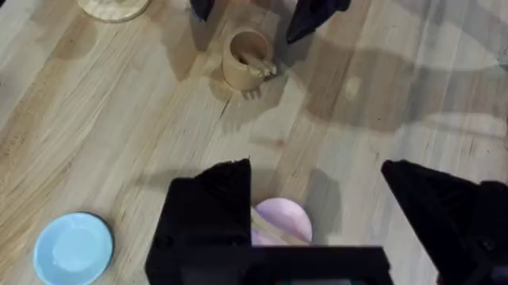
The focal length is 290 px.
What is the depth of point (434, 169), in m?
0.387
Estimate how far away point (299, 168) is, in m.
0.367
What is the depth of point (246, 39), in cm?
34.6
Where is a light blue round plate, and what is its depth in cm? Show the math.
Pixel: (73, 252)
Edge pixels: (35, 248), (112, 248)
Size in pixels = 112 − 35 = 77 px
Actual size ≈ 7.8 cm
Depth = focal length × actual size / size in pixels = 290 × 7.8 / 77 = 29.4 cm
